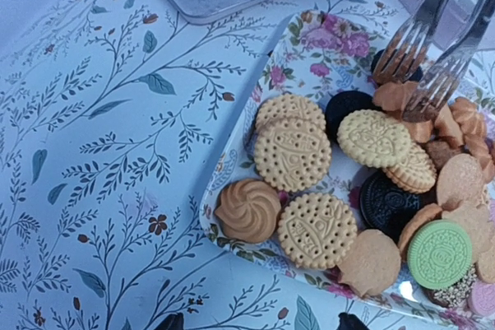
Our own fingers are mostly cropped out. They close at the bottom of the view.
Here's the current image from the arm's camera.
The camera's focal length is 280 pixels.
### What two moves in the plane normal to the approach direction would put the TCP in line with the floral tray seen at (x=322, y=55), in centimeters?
right by 5.1 centimetres, up by 9.5 centimetres

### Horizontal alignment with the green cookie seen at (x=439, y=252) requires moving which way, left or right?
right

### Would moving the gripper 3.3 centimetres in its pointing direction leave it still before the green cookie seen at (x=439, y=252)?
yes

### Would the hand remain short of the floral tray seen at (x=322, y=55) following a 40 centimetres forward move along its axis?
no

